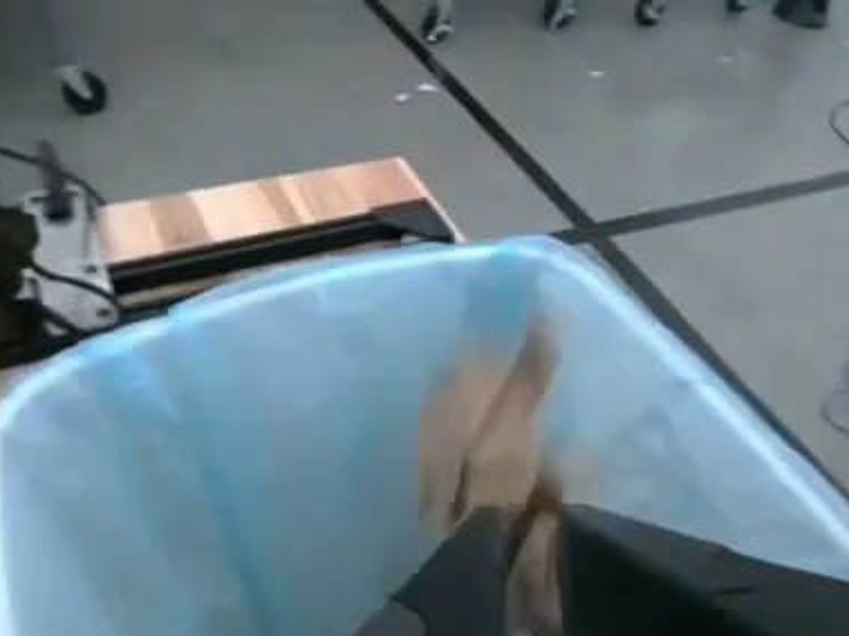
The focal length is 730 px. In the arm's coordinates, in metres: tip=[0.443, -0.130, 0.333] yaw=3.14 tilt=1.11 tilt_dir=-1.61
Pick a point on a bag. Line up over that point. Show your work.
Bag: pixel (254, 484)
Going straight down, the gripper lands: below the picture
Offset right in the picture ≈ -0.068 m
Offset up in the picture ≈ 0.080 m
Picture right, in the arm's axes = (cos(yaw), sin(yaw)) = (cos(3.14), sin(3.14)) = (-1.000, 0.002)
Picture up, in the arm's axes = (-sin(yaw), cos(yaw)) = (-0.002, -1.000)
Move = offset right * picture right + offset up * picture up = -0.068 * (-1.000, 0.002) + 0.080 * (-0.002, -1.000) = (0.068, -0.080) m
Target = tip + move = (0.443, -0.130) + (0.068, -0.080) = (0.511, -0.210) m
Length of the move = sqrt(0.068^2 + (-0.080)^2) = 0.105 m
Lined up to begin with (within 0.02 m)? 0.105 >= 0.02, so no
